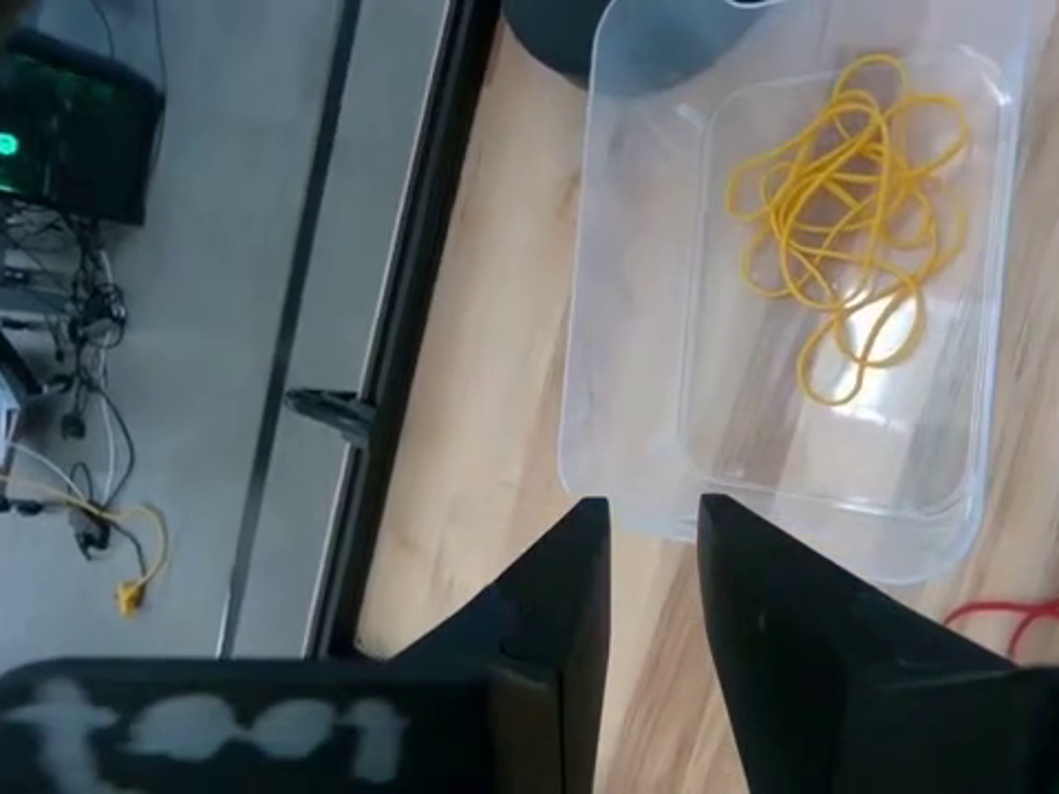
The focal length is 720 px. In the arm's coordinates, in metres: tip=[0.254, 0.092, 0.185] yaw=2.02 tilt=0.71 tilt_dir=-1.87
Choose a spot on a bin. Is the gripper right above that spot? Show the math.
Bin: pixel (784, 287)
Going straight down, the gripper lands at: (893, 498)
Gap right in the image ≈ -0.039 m
Gap up in the image ≈ 0.088 m
Image right, in the arm's axes = (cos(yaw), sin(yaw)) = (cos(2.02), sin(2.02)) = (-0.434, 0.901)
Image up, in the arm's axes = (-sin(yaw), cos(yaw)) = (-0.901, -0.434)
Move = gap right * image right + gap up * image up = -0.039 * (-0.434, 0.901) + 0.088 * (-0.901, -0.434) = (-0.062, -0.073) m
Target = tip + move = (0.254, 0.092) + (-0.062, -0.073) = (0.192, 0.019) m
Distance to move = sqrt((-0.062)^2 + (-0.073)^2) = 0.096 m
Lined up (within 0.02 m)? 0.096 >= 0.02, so no
